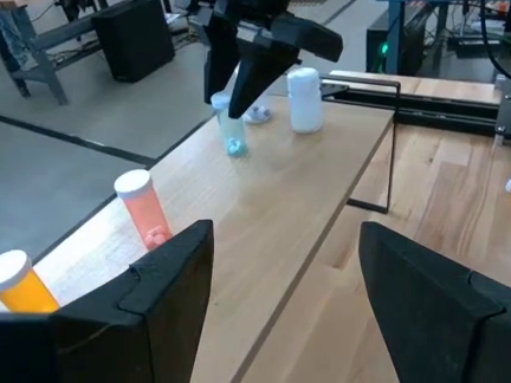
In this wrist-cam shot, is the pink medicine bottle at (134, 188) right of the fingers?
No

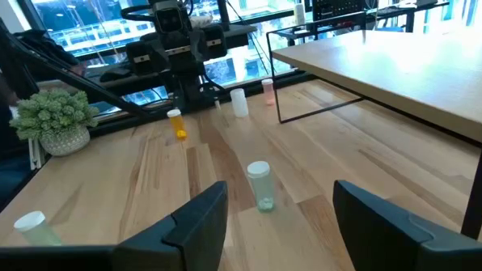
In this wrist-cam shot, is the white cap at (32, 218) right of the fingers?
No

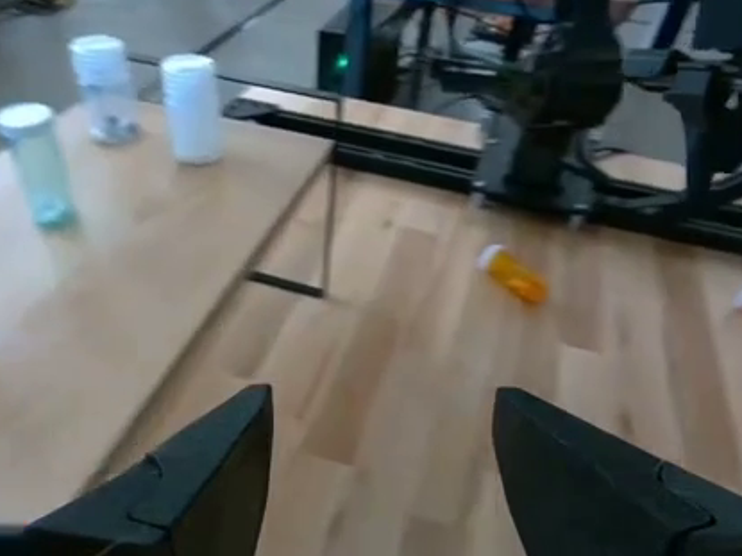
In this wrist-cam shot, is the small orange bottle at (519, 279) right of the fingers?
Yes

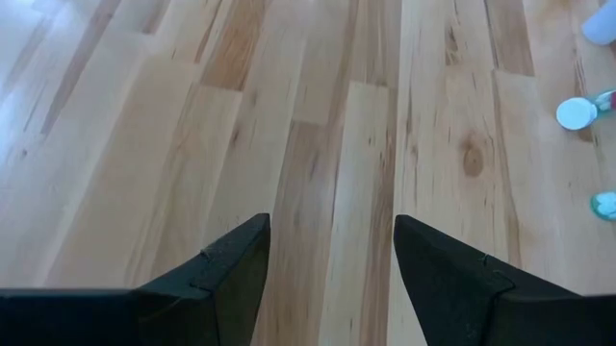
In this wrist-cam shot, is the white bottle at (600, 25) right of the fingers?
Yes

